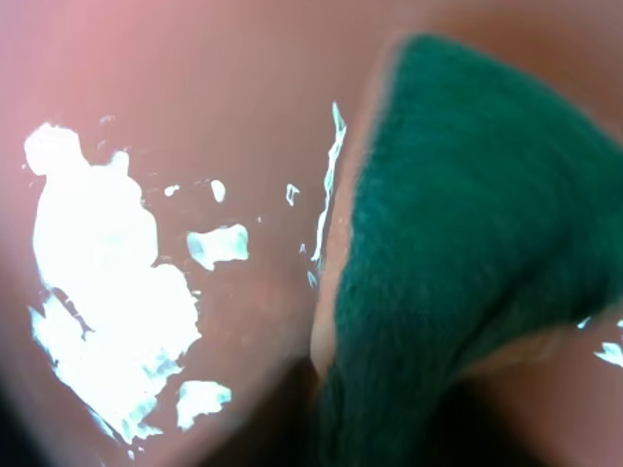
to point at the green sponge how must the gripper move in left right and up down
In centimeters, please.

Depth aside, aligning with the green sponge needs a move of 2.9 cm to the right and 3.3 cm up.

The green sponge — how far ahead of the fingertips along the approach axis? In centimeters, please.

Looking down the gripper's axis, the fingertips are behind the green sponge by 0.8 cm.

